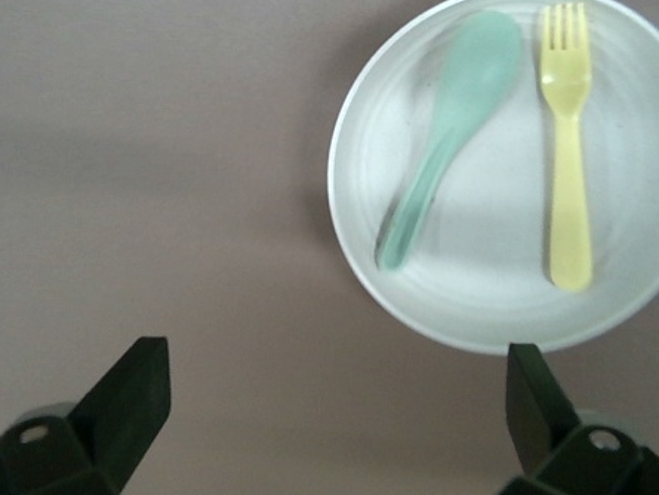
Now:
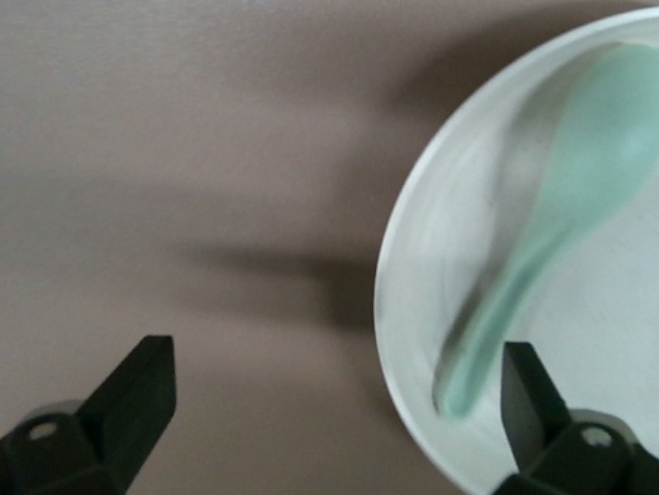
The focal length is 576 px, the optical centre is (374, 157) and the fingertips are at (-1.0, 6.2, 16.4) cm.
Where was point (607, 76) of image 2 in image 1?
[473, 31]
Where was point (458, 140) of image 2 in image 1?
[378, 79]
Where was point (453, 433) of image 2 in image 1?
[390, 282]
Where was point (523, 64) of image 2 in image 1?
[415, 24]
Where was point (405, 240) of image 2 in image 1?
[348, 148]
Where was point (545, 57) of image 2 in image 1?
[432, 20]
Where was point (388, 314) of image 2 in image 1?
[340, 198]
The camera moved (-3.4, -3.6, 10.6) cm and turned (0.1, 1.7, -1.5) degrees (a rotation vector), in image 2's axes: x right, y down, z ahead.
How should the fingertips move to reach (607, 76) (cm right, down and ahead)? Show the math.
In image 1: (473, 31)
Lens distortion: small
With the camera's turn undone = (473, 31) rotated by (-0.1, -1.7, 1.5) degrees = (459, 35)
Parallax in x = 459 - 607 = -148 px
Pixels from centre = 459 - 374 = 85 px
Depth = (focal length * move right - pixels from centre * move ahead) / parallax = (576 * (-3.4) - 85 * 10.6) / (-148) = (-1958.4 - 901) / (-148) = -2859.4 / (-148) = 19.3 cm
Right of the camera = (x - centre x) * depth / focal length = (607 - 374) * 19.3 / 576 = 7.8 cm
Down from the camera = (y - centre y) * depth / focal length = (76 - 157) * 19.3 / 576 = -2.7 cm
Offset = (right, down, depth) - fingertips = (7.8, -2.7, 19.3) - (-1.0, 6.2, 16.4) = (8.8, -8.9, 2.9) cm
Would closing now pinch that exact spot? no
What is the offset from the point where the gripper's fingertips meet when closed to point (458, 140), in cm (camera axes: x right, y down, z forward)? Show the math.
In image 1: (378, 79)
Lens distortion: small
With the camera's turn undone = (378, 79) rotated by (-0.1, -1.7, 1.5) degrees = (363, 80)
Parallax in x = 363 - 458 = -95 px
Pixels from centre = 363 - 374 = -11 px
Depth = (focal length * move right - pixels from centre * move ahead) / parallax = (576 * (-3.4) - (-11) * 10.6) / (-95) = (-1958.4 - (-116.6)) / (-95) = -1841.8 / (-95) = 19.4 cm
Right of the camera = (x - centre x) * depth / focal length = (458 - 374) * 19.4 / 576 = 2.8 cm
Down from the camera = (y - centre y) * depth / focal length = (140 - 157) * 19.4 / 576 = -0.6 cm
Offset = (right, down, depth) - fingertips = (2.8, -0.6, 19.4) - (-1.0, 6.2, 16.4) = (3.8, -6.8, 3.0) cm
Would closing now pinch that exact spot? no
